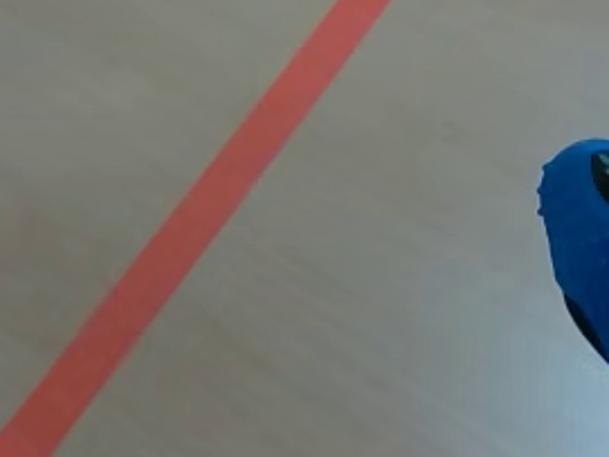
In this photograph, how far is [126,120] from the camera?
1.169 ft

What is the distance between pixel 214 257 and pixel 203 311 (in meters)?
0.02

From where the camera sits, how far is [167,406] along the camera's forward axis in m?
0.30

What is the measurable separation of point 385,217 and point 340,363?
5.8cm

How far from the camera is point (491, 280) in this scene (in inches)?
12.41

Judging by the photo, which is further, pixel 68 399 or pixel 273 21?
pixel 273 21

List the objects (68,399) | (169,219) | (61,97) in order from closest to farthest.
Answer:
(68,399), (169,219), (61,97)

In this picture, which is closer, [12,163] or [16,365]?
[16,365]

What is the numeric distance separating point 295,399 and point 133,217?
94 mm

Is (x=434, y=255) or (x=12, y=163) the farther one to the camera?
(x=12, y=163)

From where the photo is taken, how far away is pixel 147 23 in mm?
378

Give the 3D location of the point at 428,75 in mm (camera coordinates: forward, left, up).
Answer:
(354, -50, 62)

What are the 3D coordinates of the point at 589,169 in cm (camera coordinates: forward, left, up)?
(10.3, -3.3, 0.7)

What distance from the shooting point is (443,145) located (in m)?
0.34

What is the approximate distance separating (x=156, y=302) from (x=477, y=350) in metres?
0.11

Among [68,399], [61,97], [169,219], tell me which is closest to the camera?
[68,399]

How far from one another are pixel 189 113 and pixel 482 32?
12.5 centimetres

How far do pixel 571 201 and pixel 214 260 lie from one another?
229mm

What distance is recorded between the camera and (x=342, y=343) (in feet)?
1.01

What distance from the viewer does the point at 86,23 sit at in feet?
1.25

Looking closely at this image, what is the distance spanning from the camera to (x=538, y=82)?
13.72 inches

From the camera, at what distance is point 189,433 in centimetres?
29.9

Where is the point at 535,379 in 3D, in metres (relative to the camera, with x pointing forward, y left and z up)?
(0.299, -0.076, -0.049)
